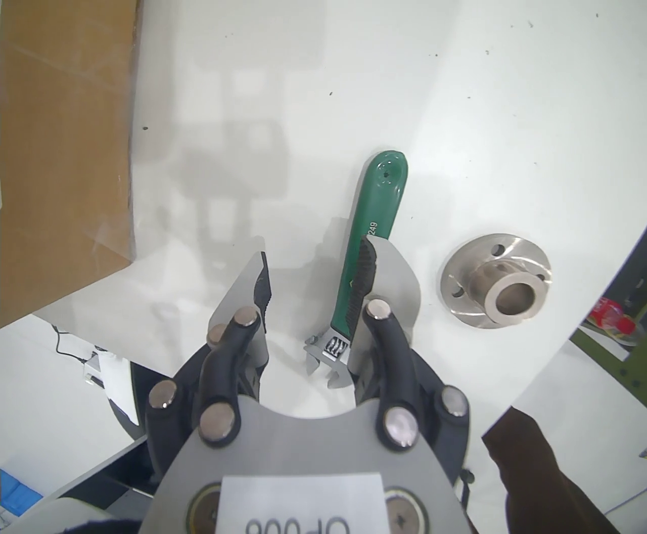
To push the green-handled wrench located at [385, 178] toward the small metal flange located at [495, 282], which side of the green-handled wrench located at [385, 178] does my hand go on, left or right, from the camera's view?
left

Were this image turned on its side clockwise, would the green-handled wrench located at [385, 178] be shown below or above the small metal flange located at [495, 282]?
above

